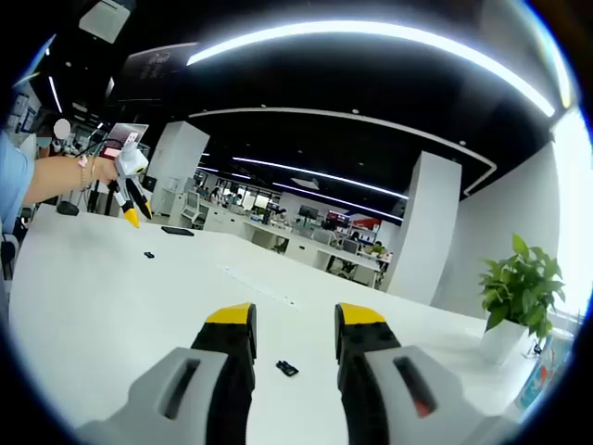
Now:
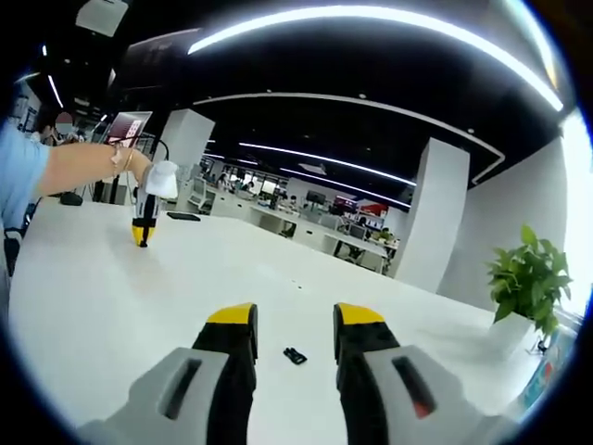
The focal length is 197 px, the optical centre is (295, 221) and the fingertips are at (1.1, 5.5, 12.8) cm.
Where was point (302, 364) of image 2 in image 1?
[294, 375]
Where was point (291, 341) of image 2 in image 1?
[283, 355]
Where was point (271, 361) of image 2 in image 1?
[265, 371]
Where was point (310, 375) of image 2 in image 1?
[303, 386]
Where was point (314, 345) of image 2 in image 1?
[308, 357]
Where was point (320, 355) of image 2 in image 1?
[312, 367]
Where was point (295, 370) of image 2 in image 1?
[287, 381]
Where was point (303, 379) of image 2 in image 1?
[296, 389]
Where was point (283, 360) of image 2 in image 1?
[276, 372]
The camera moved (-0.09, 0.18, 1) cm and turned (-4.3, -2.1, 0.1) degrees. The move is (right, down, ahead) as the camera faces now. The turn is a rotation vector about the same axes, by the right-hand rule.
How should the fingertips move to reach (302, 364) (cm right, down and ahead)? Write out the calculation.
Same point in image 1: (294, 375)
Lens distortion: too large to triangulate
Estimated depth: about 22.1 cm
Right of the camera: about 1.0 cm
Down from the camera: about 19.7 cm
Offset = (right, down, depth) - fingertips = (1.0, 19.7, 22.1) - (1.1, 5.5, 12.8) = (-0.1, 14.2, 9.3) cm
If I closed now, would that point be between the fingertips? no
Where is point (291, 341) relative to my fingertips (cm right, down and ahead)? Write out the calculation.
Same point in image 1: (283, 355)
Lens distortion: too large to triangulate
Estimated depth: about 26.8 cm
Right of the camera: about -0.6 cm
Down from the camera: about 18.8 cm
Offset = (right, down, depth) - fingertips = (-0.6, 18.8, 26.8) - (1.1, 5.5, 12.8) = (-1.7, 13.3, 14.0) cm
If I closed now, would that point be between the fingertips? no
